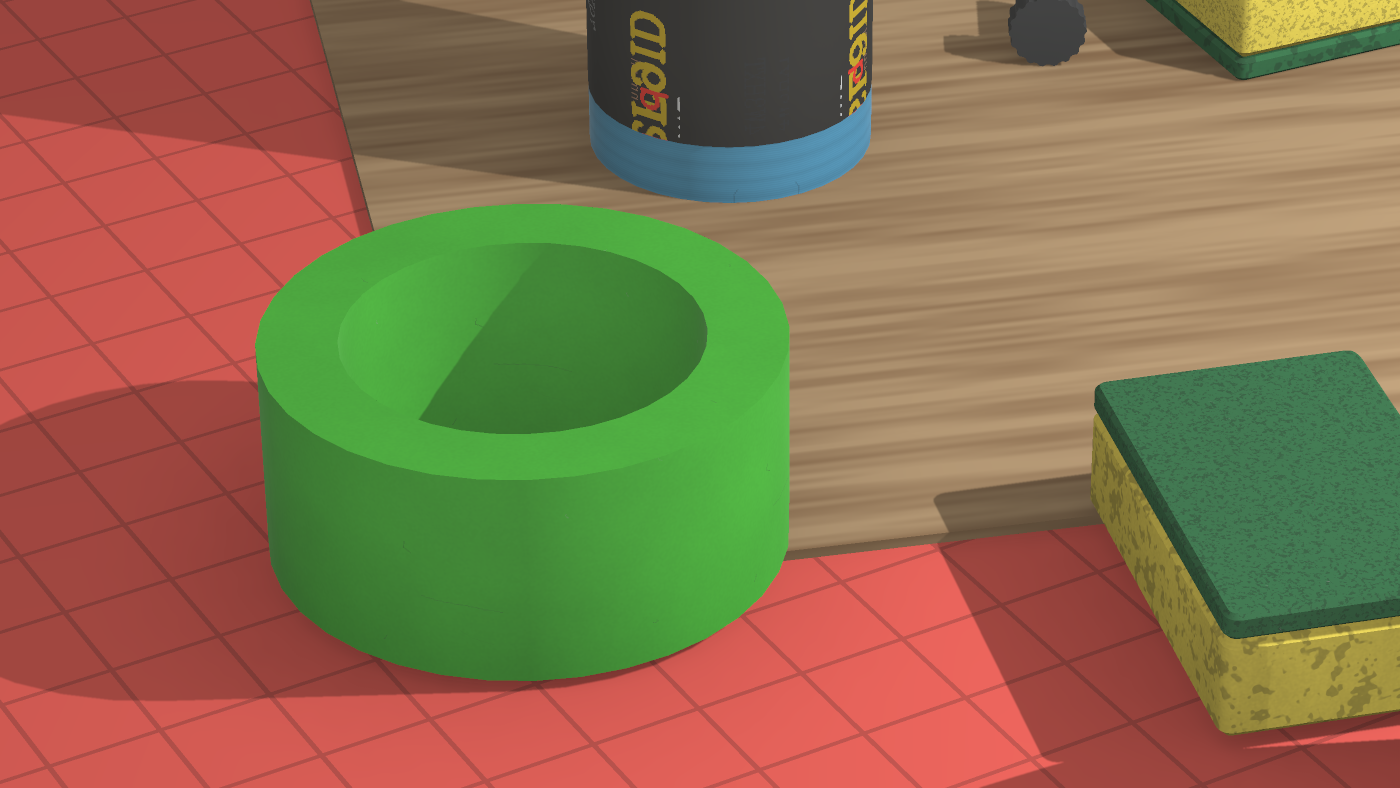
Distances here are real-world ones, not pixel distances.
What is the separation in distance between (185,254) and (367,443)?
0.585 ft

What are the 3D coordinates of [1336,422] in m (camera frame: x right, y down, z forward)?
(0.131, 0.006, 0.969)

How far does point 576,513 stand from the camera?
92.6cm

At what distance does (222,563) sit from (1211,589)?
211mm

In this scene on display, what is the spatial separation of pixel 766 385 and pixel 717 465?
0.021 m

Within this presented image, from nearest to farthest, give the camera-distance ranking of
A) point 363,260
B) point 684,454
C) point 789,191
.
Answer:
point 684,454 < point 363,260 < point 789,191

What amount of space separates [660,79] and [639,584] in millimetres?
193

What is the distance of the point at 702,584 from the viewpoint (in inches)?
37.39

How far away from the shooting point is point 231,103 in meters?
1.159

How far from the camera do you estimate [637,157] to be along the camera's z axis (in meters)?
1.113

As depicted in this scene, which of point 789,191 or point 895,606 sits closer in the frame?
point 895,606

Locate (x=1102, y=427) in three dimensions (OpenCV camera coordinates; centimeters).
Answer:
(8.4, 0.7, 98.2)

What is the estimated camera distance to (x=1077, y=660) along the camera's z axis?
954 millimetres

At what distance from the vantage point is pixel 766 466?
956 mm

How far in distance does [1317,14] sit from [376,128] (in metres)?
0.233

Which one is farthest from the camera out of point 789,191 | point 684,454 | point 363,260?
point 789,191

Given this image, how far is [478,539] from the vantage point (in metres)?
0.928

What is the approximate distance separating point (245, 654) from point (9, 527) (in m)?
0.072

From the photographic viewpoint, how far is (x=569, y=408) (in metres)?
1.020

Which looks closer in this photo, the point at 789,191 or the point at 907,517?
the point at 907,517

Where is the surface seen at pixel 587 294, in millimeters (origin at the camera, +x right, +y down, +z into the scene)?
(-24, -21, 1003)

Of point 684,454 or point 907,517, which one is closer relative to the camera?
point 684,454

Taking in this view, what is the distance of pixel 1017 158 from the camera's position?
1127 millimetres
